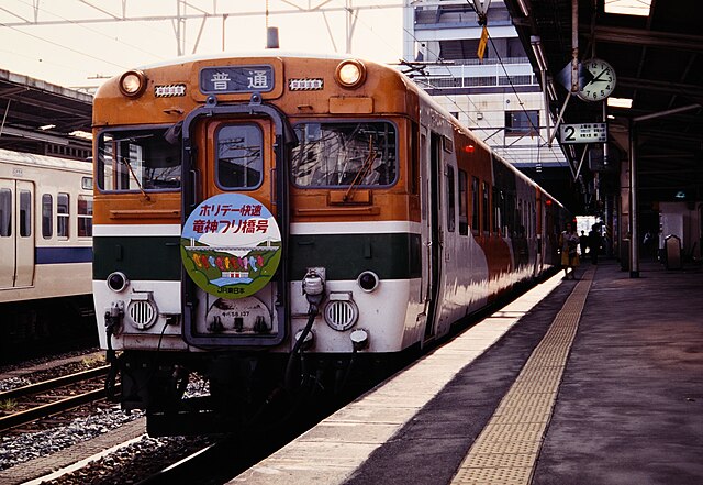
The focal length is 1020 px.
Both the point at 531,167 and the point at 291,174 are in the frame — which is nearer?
the point at 291,174

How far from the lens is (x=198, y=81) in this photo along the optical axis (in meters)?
7.54

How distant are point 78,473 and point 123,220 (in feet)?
6.22

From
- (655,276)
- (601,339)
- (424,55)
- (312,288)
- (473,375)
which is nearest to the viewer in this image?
(312,288)

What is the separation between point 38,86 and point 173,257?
9957mm

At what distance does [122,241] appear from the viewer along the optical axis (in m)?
7.66

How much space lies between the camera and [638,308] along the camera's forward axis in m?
15.6

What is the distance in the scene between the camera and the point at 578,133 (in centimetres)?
1992

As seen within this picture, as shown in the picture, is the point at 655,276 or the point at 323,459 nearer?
the point at 323,459

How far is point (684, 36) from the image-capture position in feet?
47.9

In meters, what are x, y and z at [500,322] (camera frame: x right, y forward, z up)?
(2.03, 13.86, -1.09)

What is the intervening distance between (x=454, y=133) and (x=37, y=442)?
202 inches

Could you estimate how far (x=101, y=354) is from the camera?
14.6m

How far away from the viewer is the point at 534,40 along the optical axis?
1520 centimetres

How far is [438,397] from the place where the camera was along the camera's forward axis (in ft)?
24.6

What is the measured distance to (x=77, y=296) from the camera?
695 inches

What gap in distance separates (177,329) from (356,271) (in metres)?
1.39

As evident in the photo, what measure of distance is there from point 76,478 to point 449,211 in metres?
4.54

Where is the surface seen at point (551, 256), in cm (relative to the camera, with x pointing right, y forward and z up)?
(599, 3033, -43)

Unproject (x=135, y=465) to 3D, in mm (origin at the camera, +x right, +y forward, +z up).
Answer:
(-1657, 7793, -1712)

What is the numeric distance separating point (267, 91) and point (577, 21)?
7.61 m

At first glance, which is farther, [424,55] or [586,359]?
[424,55]

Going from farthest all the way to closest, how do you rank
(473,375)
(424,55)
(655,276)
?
1. (424,55)
2. (655,276)
3. (473,375)
